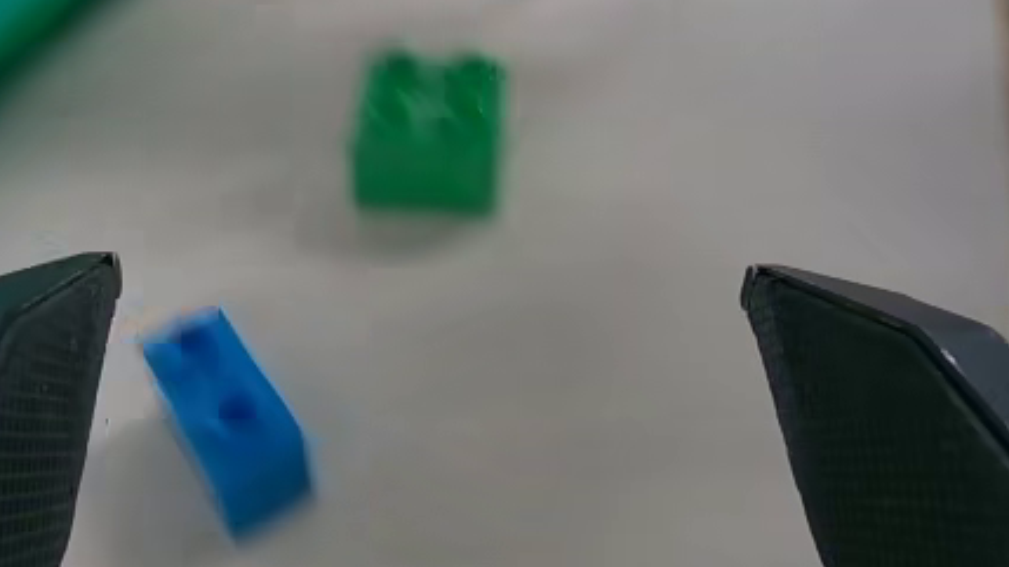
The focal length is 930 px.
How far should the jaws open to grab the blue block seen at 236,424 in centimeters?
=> That'd be about 1.7 cm.
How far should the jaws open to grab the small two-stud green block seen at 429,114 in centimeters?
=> That'd be about 3.0 cm.
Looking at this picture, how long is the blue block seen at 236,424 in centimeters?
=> Around 3.6 cm, longest side.
